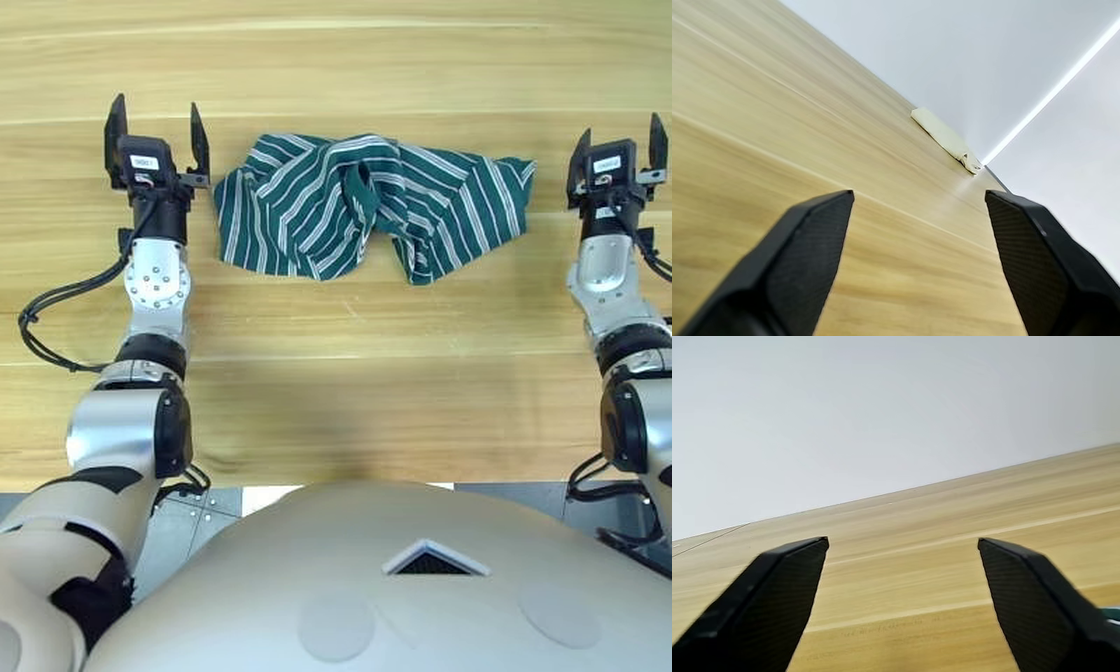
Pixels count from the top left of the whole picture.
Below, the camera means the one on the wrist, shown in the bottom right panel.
The distance from the camera to the spot at pixel 829,526 exceeds that to the spot at pixel 1082,538 by 239 mm.
The distance from the camera to the spot at pixel 690,522 exceeds that to the spot at pixel 800,419 by 87 mm.
Going straight from the spot at pixel 821,379 to the spot at pixel 791,432 covers 144 mm.
From the viewpoint of this photo, the spot at pixel 821,379 is 491 mm away.
A string stretched from the spot at pixel 1082,538 to the spot at pixel 1004,349 would measure 473 mm.
